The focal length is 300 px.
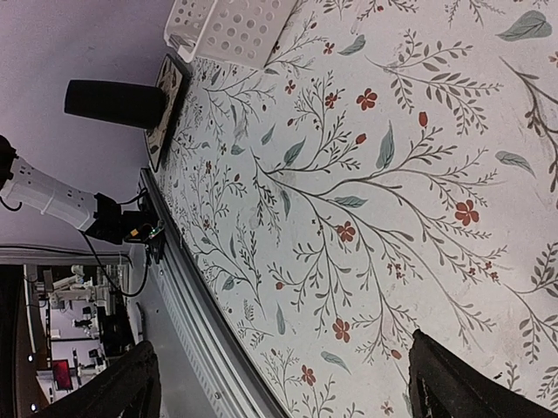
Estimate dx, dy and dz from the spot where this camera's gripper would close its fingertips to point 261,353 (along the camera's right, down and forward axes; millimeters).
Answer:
(-21, 99, 190)

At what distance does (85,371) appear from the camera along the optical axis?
238.8cm

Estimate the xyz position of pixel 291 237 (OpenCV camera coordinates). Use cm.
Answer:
(1.0, 2.6, 25.5)

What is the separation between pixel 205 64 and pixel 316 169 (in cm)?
32.3

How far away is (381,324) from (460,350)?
0.190 ft

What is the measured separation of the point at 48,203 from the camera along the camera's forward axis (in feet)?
1.355

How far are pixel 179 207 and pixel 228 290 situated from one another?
0.680ft

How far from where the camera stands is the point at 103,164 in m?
0.692

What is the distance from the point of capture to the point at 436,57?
0.152m

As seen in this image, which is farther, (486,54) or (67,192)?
(67,192)

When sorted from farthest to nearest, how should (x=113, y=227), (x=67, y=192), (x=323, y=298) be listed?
(x=113, y=227) > (x=67, y=192) > (x=323, y=298)

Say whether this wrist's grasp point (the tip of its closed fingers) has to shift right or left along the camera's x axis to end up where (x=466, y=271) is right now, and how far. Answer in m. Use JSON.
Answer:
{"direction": "right", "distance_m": 0.101}

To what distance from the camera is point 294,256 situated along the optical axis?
250 mm

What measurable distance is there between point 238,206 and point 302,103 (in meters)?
0.136

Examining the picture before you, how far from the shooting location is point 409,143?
170 mm

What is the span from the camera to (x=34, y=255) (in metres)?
0.664

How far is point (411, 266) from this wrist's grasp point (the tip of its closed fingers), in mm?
108

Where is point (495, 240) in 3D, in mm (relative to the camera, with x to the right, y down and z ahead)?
(112, 18, 126)

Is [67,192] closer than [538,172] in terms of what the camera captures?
No

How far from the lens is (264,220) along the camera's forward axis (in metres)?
0.287

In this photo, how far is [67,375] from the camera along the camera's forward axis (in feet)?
7.954

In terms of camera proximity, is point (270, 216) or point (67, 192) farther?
point (67, 192)

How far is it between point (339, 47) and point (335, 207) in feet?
0.431

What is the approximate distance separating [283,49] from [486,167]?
226 mm

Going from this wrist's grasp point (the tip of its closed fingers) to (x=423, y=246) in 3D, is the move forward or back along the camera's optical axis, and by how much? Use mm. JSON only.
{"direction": "forward", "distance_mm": 67}

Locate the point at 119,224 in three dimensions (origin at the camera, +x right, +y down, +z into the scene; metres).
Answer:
(-0.324, 0.035, 0.540)

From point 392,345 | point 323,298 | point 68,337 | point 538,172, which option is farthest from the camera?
point 68,337
